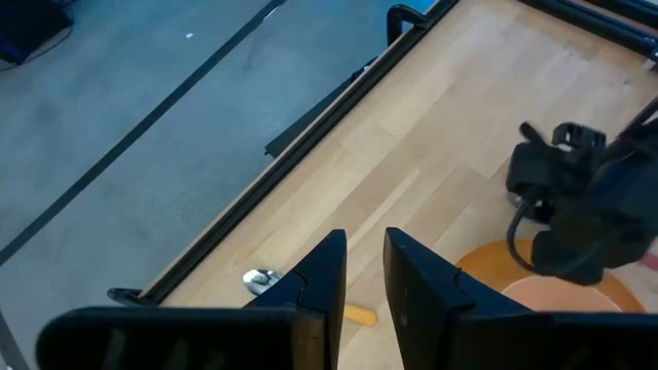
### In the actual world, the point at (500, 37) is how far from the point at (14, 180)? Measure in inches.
Straight-line distance, the point at (500, 37) to the point at (14, 180): 90.8 in.

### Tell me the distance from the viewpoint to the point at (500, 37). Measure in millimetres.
The point at (500, 37) sits 579 mm from the camera.

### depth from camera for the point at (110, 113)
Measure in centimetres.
The point at (110, 113) has a depth from the camera of 182.1 cm.

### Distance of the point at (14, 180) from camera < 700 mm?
No

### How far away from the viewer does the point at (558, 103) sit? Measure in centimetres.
From the lens, the point at (558, 103) is about 51.7 cm away.

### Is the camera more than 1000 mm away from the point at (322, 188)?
No

